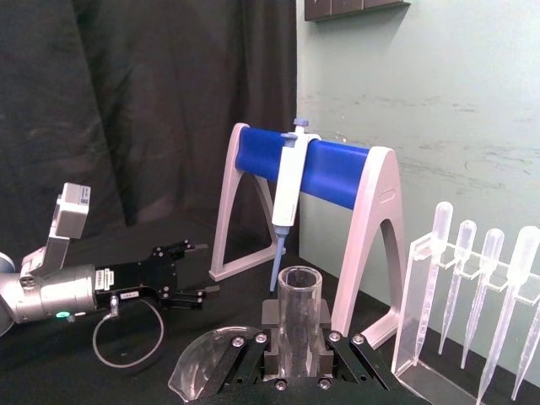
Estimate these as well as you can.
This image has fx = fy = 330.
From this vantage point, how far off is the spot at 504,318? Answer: The depth is 30.1 centimeters.
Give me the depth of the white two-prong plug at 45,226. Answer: I can't tell, because I don't see any white two-prong plug.
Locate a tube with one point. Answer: 299,305
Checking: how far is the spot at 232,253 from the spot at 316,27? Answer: My estimate is 61.2 centimeters.
